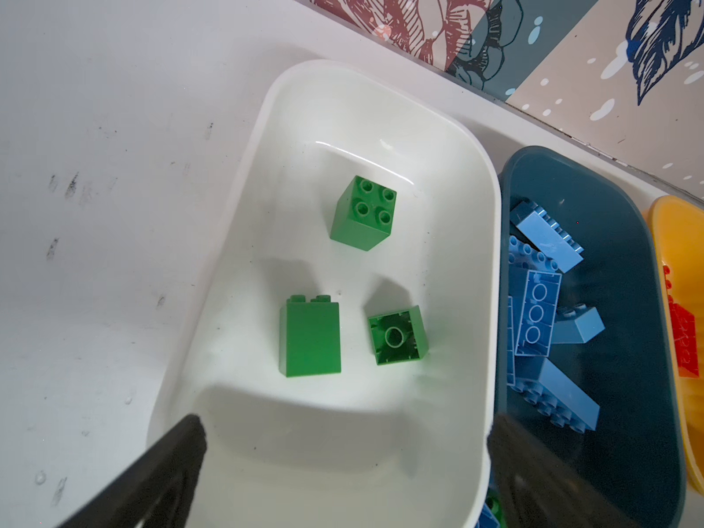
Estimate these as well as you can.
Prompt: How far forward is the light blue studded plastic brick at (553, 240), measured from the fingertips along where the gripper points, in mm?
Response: about 178 millimetres

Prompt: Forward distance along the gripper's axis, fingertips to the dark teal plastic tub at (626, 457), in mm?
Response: about 75 millimetres

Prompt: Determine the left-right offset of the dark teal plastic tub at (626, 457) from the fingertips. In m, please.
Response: right 0.218 metres

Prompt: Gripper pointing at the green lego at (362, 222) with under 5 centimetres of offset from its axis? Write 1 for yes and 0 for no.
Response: 1

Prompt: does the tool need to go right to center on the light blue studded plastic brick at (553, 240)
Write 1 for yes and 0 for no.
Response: 1

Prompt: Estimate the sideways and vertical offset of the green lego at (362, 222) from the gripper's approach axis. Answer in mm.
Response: right 14 millimetres / up 21 millimetres

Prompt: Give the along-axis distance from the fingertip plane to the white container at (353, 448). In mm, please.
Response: about 61 millimetres

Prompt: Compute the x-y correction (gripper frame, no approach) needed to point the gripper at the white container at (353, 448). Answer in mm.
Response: right 7 millimetres / down 105 millimetres

